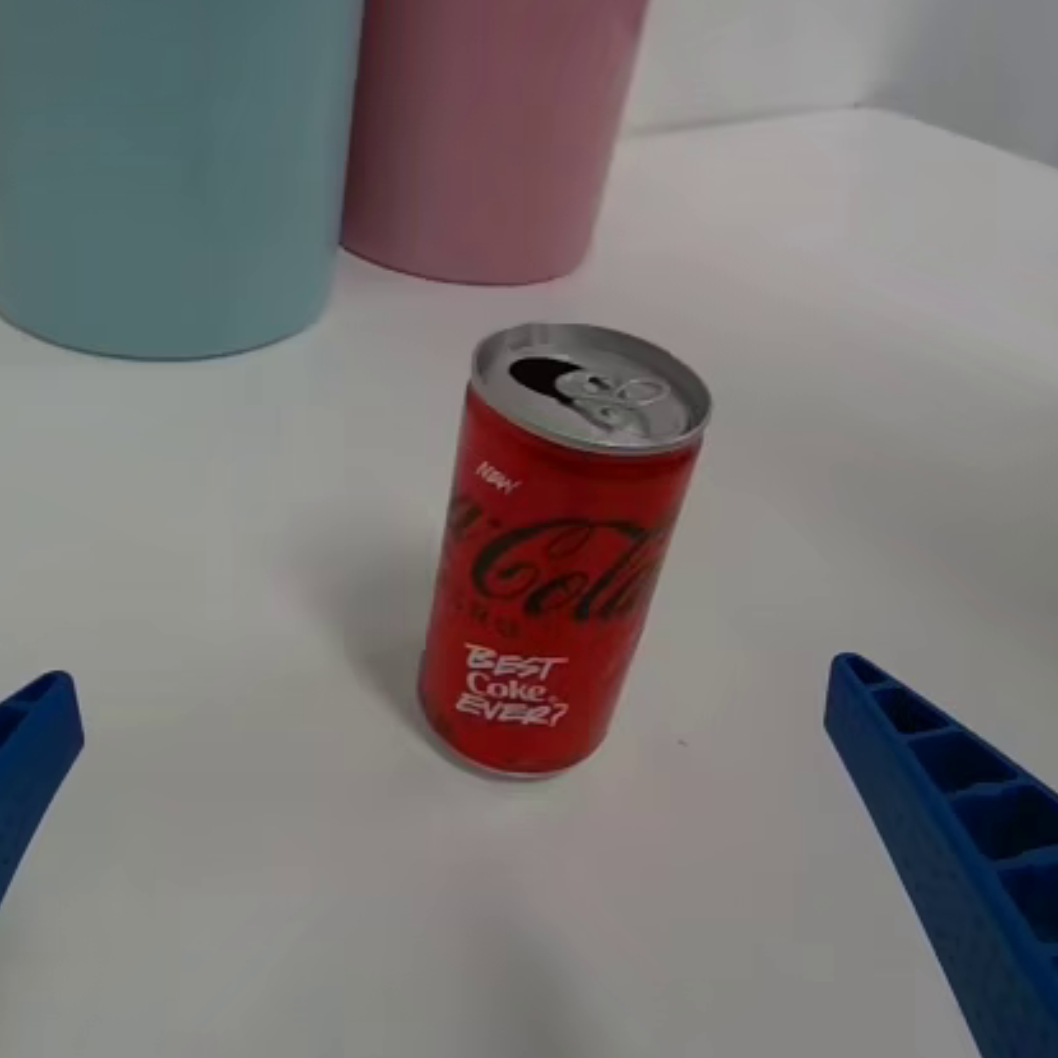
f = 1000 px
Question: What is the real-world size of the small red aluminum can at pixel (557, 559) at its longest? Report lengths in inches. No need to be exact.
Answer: I'd say 4in.

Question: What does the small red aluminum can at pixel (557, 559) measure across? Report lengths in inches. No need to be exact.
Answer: Looks like 2in.

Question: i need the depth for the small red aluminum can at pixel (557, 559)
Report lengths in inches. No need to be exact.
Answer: It's about 8in away.

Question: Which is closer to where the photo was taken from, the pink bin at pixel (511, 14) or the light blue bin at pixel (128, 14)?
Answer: The light blue bin is the nearer one.

